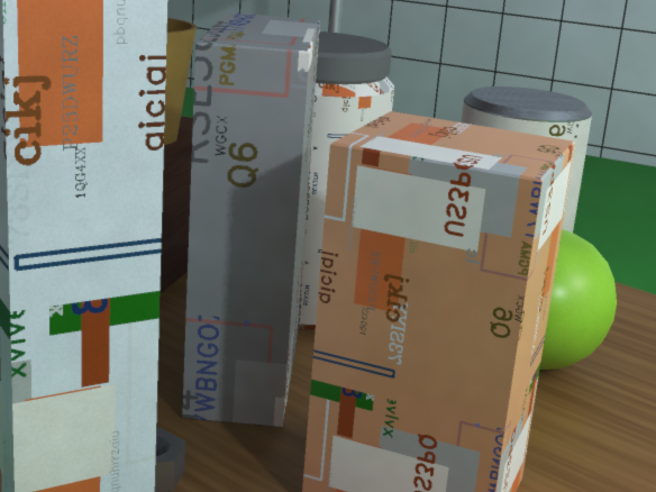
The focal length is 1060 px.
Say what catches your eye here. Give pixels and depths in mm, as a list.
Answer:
- box (247, 215): 426 mm

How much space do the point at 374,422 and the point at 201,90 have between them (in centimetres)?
14.2

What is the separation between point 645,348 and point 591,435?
11.0 cm

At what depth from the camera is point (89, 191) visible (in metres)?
0.285

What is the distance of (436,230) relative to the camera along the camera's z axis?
352mm

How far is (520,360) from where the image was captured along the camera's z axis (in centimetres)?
36.6

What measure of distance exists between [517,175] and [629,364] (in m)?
0.245

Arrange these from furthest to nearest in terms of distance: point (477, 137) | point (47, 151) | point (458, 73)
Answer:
point (458, 73), point (477, 137), point (47, 151)

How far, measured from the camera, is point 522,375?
0.378 m

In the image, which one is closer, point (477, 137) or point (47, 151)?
point (47, 151)

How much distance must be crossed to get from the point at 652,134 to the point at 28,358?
0.750m

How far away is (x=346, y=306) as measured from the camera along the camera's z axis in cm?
37.3

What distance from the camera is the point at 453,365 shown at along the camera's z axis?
36.4 centimetres

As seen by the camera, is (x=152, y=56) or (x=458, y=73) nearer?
(x=152, y=56)

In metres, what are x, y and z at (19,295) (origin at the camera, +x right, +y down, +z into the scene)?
(-0.082, 0.013, 0.285)

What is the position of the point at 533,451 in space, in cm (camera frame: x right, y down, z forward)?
(8.8, 8.8, 45.7)

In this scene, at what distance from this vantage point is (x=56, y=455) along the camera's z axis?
0.307m

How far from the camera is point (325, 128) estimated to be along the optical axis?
1.682 feet
